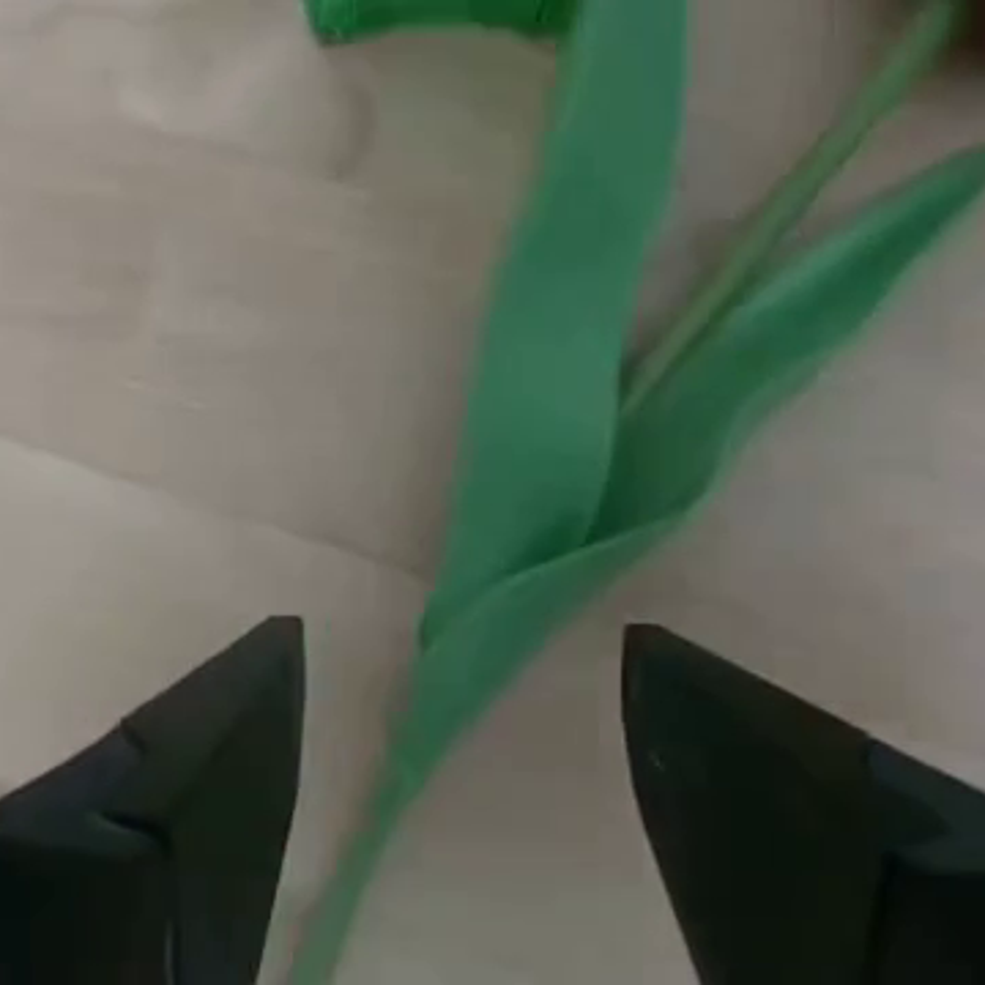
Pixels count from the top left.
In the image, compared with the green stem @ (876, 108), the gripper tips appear lower.
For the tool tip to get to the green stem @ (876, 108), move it 2.0 in right, 2.5 in up and 0.9 in forward.
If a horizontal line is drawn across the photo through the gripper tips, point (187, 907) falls below it.
